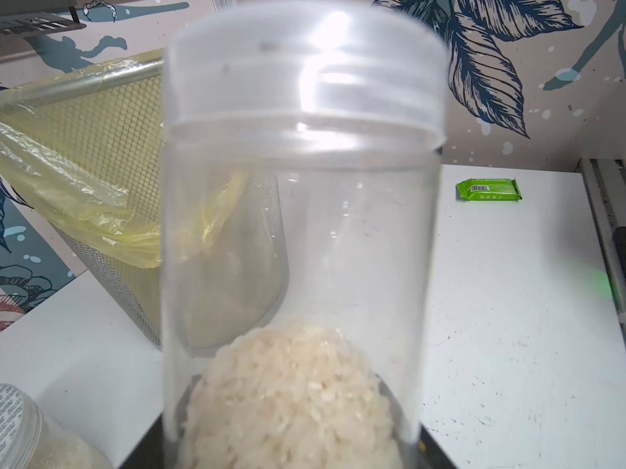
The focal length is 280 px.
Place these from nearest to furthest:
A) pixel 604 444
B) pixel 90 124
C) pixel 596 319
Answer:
1. pixel 90 124
2. pixel 604 444
3. pixel 596 319

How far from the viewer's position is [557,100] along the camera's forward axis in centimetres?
50.8

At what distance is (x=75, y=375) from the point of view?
32.9cm

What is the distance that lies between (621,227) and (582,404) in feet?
0.819

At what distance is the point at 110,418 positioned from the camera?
28.6cm

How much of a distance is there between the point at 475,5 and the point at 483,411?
0.537m

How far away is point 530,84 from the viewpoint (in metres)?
0.509

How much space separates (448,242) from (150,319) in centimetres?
39.3

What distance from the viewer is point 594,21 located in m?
0.435

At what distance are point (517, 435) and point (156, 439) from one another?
0.289 metres

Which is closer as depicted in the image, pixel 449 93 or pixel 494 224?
pixel 494 224

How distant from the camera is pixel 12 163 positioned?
0.524ft

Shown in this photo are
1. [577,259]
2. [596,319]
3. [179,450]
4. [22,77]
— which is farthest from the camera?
[22,77]

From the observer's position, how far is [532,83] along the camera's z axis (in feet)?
1.664

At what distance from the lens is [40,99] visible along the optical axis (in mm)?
145

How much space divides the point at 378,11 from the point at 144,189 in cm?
54.4

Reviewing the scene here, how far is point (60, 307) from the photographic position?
0.424m

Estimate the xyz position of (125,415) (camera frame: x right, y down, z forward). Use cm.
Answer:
(-19.7, 17.8, 28.7)

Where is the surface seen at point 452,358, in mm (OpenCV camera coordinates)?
(135, 114, 301)

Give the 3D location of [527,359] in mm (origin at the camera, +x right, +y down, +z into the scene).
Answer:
(199, 109, 294)

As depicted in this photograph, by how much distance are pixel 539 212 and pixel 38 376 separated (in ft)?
2.331

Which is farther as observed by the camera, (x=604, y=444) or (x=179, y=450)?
(x=604, y=444)

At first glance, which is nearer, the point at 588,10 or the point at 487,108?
the point at 588,10
